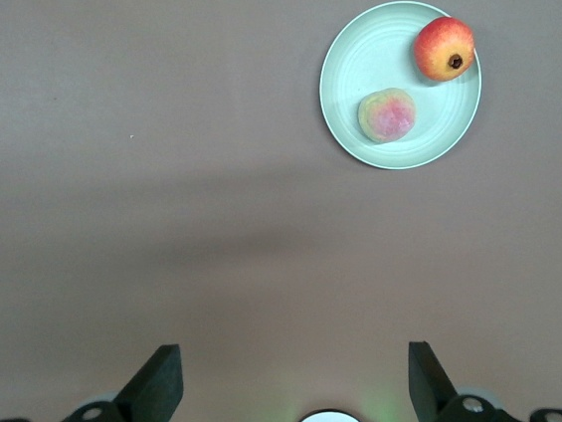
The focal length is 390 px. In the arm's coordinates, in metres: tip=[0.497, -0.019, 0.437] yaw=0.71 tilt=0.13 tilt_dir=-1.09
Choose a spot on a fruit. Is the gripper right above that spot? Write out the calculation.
Fruit: at (445, 45)
Where the gripper would land: (319, 177)
Error right in the image ≈ 0.158 m
Error up in the image ≈ 0.177 m
Image right, in the arm's axes = (cos(yaw), sin(yaw)) = (cos(0.71), sin(0.71)) = (0.758, 0.652)
Image up, in the arm's axes = (-sin(yaw), cos(yaw)) = (-0.652, 0.758)
Move = error right · image right + error up · image up = 0.158 · (0.758, 0.652) + 0.177 · (-0.652, 0.758) = (0.004, 0.237) m
New position = tip + move = (0.497, -0.019) + (0.004, 0.237) = (0.501, 0.218) m
Length of the move = √(0.004² + 0.237²) = 0.237 m
Lined up (within 0.02 m)? 0.237 ≥ 0.02, so no
